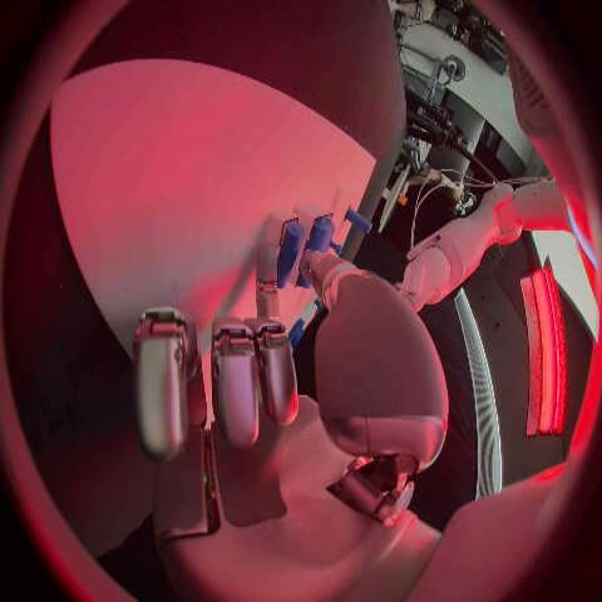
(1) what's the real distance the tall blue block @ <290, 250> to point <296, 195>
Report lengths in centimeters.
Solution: 4.0 centimeters
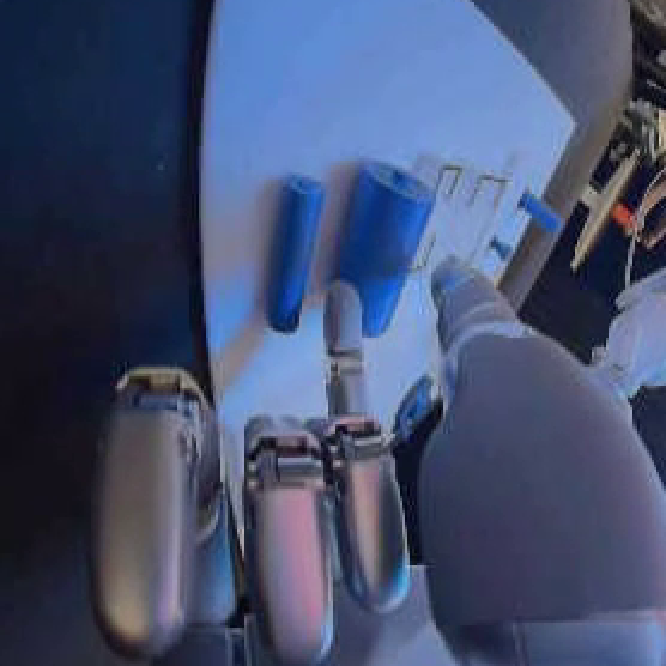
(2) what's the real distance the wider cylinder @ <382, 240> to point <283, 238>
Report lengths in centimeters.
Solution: 3.9 centimeters
